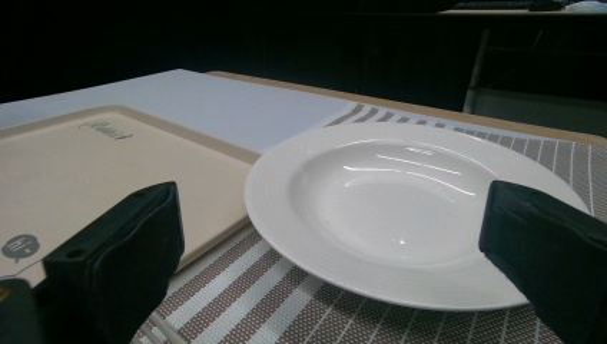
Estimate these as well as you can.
Tell me how far into the scene the plate seen at (401, 208) sits, measured from the camera. I need it in millimetres. Answer: 230
Distance from camera: which is greater, the spot at (357, 207) or the spot at (574, 106)? Answer: spot at (574, 106)
Which is closer to the camera if you compare the spot at (181, 307) and the spot at (543, 92)? Answer: spot at (181, 307)
Which object, the spot at (159, 197) or the spot at (45, 194), has more distance to the camera? Answer: spot at (45, 194)
I want to know how far the spot at (138, 300) is from the camera. I need it in millimetres. Answer: 68
Can you measure the spot at (159, 197) to the plate seen at (401, 208)? I need it in millimetres. Answer: 187
